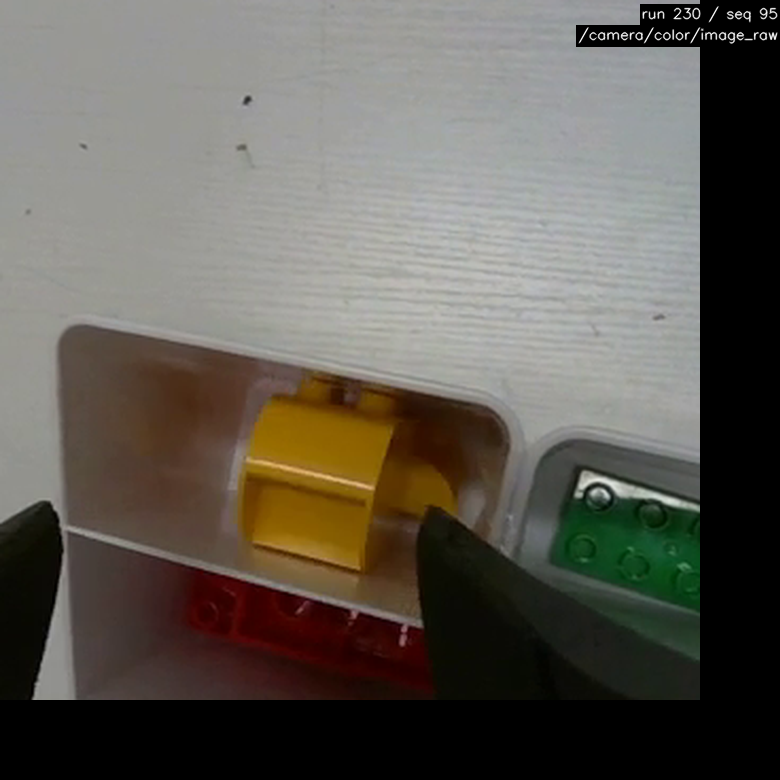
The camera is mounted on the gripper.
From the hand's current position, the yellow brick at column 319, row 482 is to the right.
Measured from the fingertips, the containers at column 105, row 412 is 0.06 meters away.
